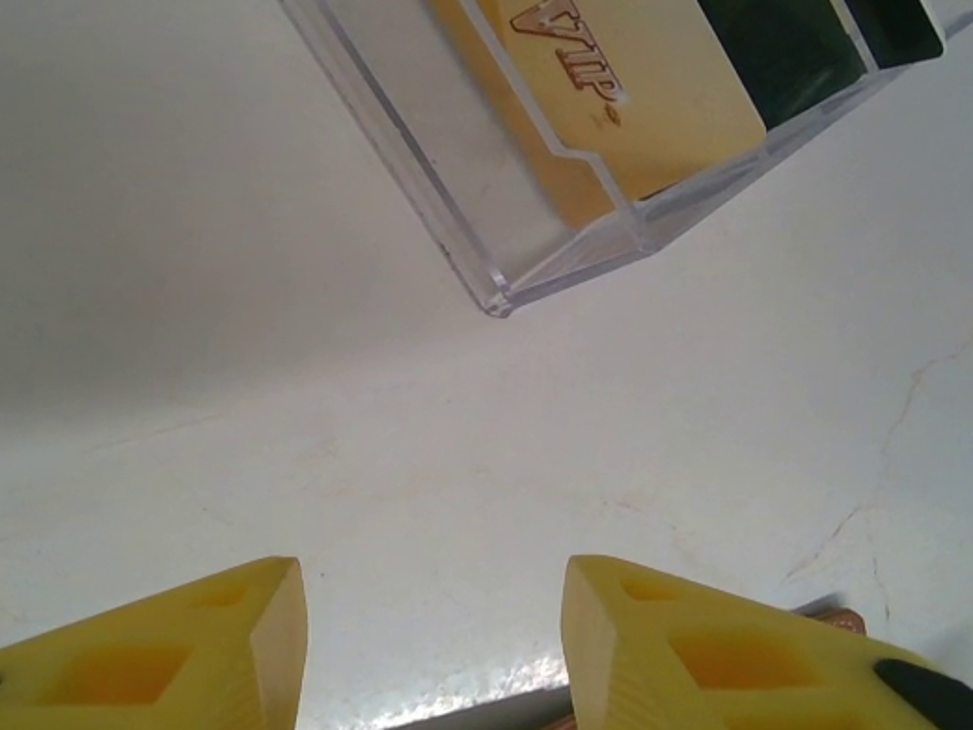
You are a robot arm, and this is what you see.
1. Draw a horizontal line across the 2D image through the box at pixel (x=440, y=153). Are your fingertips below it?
Yes.
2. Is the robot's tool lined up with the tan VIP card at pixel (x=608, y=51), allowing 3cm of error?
No
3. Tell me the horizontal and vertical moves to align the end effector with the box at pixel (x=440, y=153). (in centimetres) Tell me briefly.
0.2cm right and 3.0cm up should do it.
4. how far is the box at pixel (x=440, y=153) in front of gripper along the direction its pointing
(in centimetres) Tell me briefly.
11.3cm more.
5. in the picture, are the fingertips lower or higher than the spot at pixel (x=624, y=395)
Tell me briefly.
The fingertips are lower in the picture.
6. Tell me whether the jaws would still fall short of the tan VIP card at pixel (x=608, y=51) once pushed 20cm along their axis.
No
